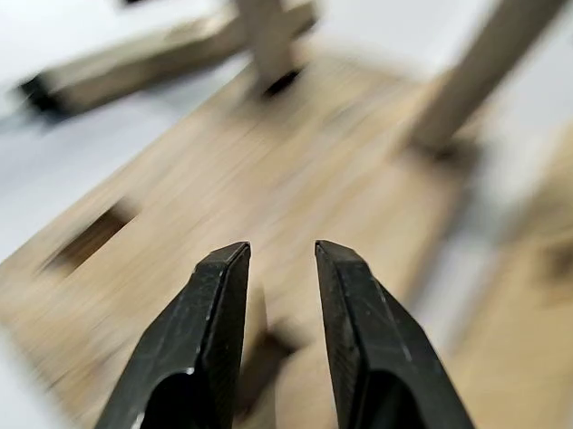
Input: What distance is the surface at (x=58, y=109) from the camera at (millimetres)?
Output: 201
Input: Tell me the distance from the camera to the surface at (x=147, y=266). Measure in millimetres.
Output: 130
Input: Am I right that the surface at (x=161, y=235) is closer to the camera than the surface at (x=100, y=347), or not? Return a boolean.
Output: false
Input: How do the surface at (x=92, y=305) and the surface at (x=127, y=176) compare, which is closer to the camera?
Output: surface at (x=92, y=305)
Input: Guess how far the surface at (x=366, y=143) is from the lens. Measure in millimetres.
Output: 160
